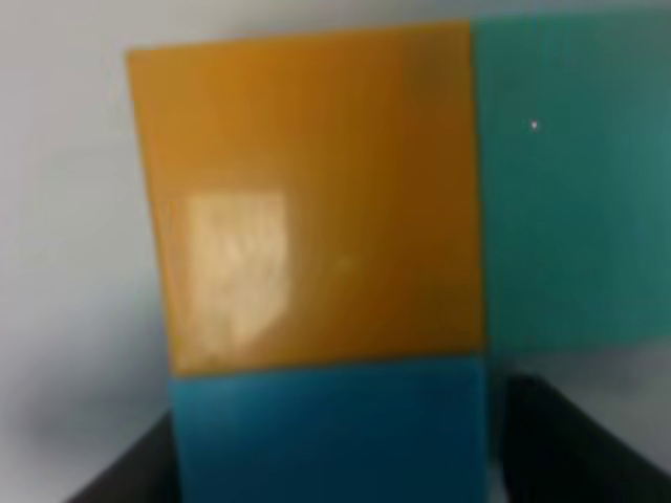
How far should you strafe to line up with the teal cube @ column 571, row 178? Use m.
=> 0.030 m right.
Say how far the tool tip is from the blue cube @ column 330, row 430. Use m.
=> 0.028 m.
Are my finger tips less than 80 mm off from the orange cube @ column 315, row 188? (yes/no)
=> Yes.
